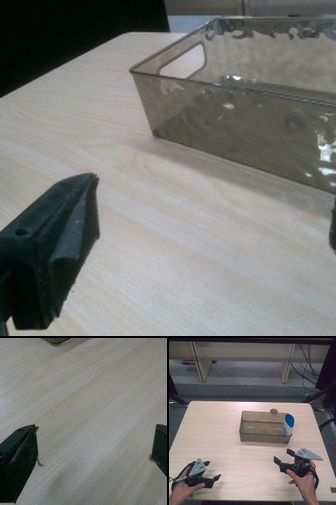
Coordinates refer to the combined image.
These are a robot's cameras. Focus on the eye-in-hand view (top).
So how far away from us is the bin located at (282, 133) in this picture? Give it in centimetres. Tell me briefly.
The camera is separated from the bin located at (282, 133) by 21.3 cm.
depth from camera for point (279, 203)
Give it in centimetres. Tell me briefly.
From the lens, point (279, 203) is about 22.8 cm away.
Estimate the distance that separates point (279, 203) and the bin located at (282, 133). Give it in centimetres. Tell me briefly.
The distance separating point (279, 203) and the bin located at (282, 133) is roughly 5.4 cm.
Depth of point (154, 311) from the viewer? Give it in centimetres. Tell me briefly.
The z-distance from the camera to point (154, 311) is 18.9 cm.
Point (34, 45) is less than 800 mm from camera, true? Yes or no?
No
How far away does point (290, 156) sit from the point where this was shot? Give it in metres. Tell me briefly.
Along the camera's viewing axis, point (290, 156) is 0.222 m out.
